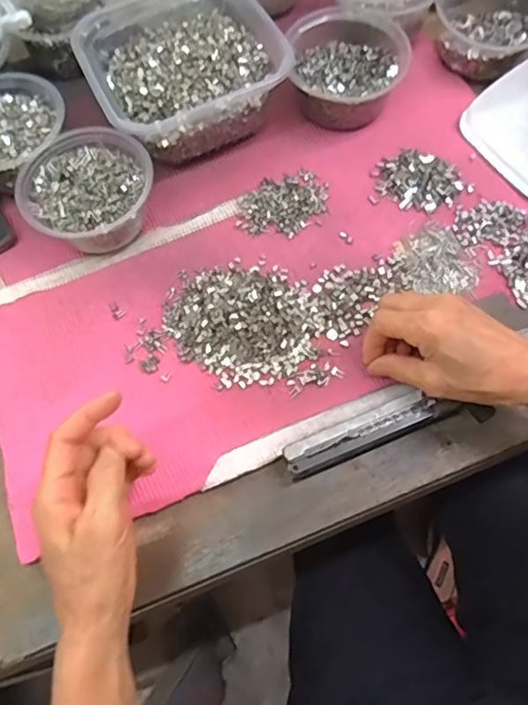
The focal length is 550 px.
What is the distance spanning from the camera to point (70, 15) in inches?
21.54

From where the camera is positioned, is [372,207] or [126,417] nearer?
[126,417]

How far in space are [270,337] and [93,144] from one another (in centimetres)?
23.8

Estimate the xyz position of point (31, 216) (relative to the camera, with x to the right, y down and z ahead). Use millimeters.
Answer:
(-193, -113, 458)

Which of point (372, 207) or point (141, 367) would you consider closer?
point (141, 367)

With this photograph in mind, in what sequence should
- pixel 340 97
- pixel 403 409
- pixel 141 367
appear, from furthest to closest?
pixel 340 97, pixel 141 367, pixel 403 409

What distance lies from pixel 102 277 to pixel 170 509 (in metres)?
0.213

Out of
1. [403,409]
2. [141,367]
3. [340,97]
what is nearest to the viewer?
[403,409]

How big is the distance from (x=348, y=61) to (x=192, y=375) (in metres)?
0.353

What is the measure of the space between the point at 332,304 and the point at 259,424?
11.7 cm

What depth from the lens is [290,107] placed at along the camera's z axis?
551 millimetres

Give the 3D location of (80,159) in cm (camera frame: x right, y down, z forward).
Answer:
(-16.1, -17.0, 48.4)

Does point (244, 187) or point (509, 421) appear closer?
point (509, 421)

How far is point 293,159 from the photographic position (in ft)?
1.745

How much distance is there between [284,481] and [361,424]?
74 millimetres

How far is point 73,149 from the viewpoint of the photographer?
0.492 metres

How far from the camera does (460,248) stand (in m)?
0.479

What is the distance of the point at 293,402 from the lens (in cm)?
43.7

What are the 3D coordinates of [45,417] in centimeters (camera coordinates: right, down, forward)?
(-17.6, 5.2, 44.6)

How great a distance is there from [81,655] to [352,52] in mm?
557

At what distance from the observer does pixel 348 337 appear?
17.85 inches

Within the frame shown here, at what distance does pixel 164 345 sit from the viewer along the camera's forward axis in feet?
1.513

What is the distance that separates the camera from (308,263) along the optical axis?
0.483 m
